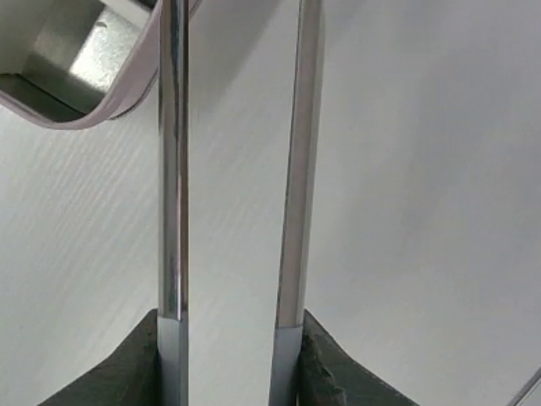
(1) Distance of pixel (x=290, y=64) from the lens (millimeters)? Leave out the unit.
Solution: 234
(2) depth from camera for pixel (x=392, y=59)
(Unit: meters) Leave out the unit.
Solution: 0.235
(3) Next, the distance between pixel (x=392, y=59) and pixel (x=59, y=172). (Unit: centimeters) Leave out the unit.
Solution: 14.0
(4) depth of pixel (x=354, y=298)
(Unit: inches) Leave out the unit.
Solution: 10.0
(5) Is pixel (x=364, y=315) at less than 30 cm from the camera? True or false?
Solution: true
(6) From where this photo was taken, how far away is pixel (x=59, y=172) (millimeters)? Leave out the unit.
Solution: 240
